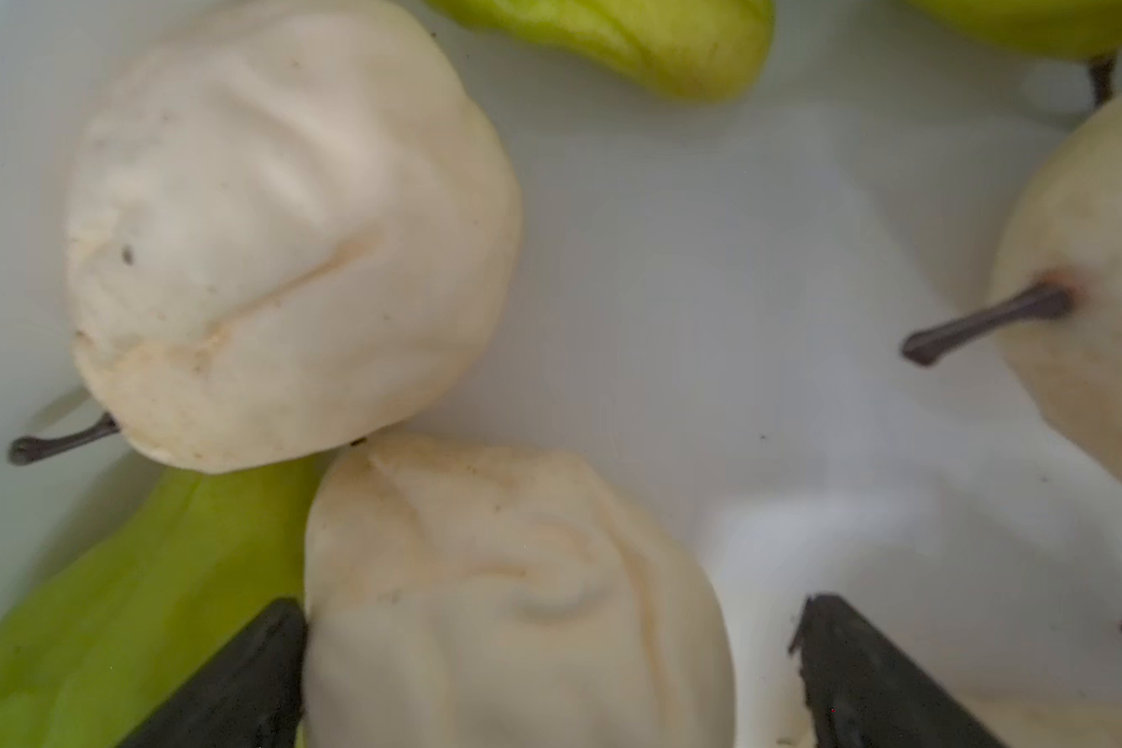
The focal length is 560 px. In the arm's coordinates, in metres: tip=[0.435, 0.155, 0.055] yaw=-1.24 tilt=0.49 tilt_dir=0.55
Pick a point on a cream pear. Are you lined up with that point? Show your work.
Cream pear: at (508, 625)
Where the gripper would land: (545, 635)
Error right in the image ≈ -0.003 m
Error up in the image ≈ 0.010 m
Image right, in the arm's axes = (cos(yaw), sin(yaw)) = (cos(-1.24), sin(-1.24)) = (0.325, -0.946)
Image up, in the arm's axes = (-sin(yaw), cos(yaw)) = (0.946, 0.325)
Move = error right × image right + error up × image up = -0.003 × (0.325, -0.946) + 0.010 × (0.946, 0.325) = (0.008, 0.006) m
Target = tip + move = (0.435, 0.155) + (0.008, 0.006) = (0.443, 0.161) m
Distance to move = √(0.008² + 0.006²) = 0.010 m
Lined up (within 0.02 m)? 0.010 < 0.02, so yes
